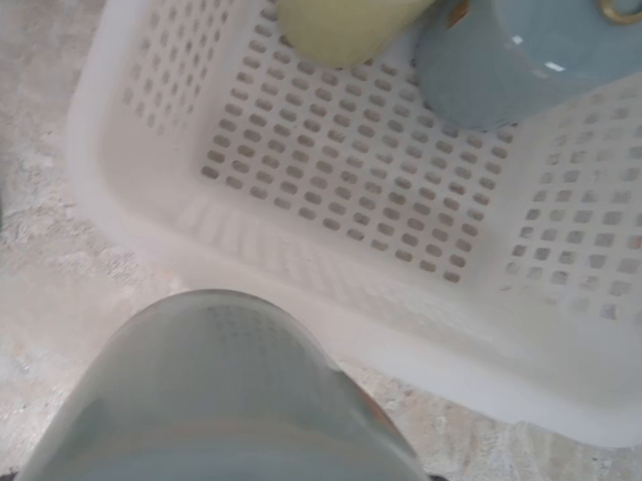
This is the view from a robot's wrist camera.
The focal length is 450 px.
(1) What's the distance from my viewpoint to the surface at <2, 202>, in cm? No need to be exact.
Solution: about 24 cm
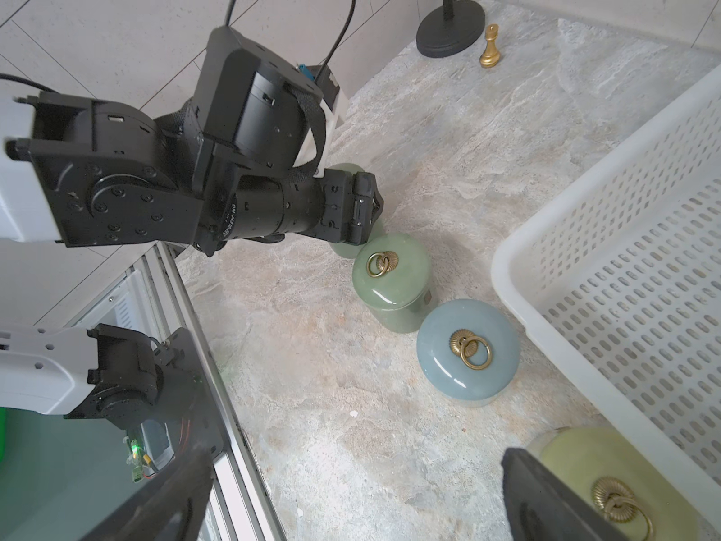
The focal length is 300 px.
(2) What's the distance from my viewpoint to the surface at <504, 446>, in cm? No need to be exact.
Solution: about 29 cm
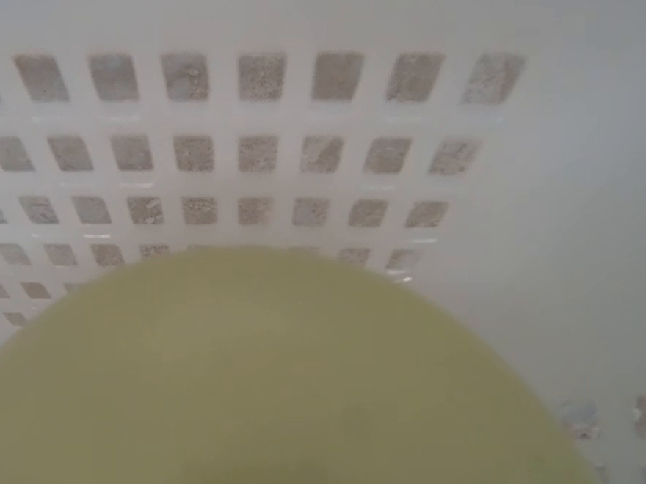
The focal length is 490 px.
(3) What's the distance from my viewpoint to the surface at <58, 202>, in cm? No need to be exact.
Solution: about 8 cm
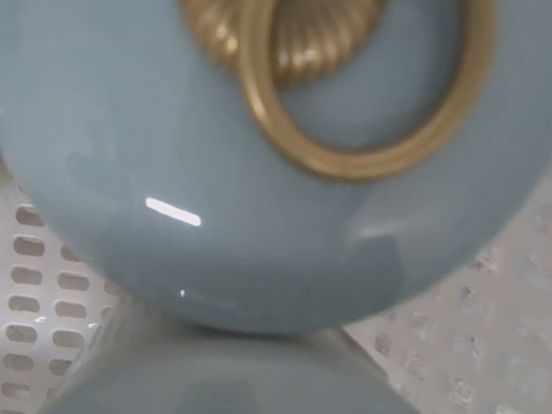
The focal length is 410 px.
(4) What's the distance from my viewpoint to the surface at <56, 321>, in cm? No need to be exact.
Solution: about 14 cm
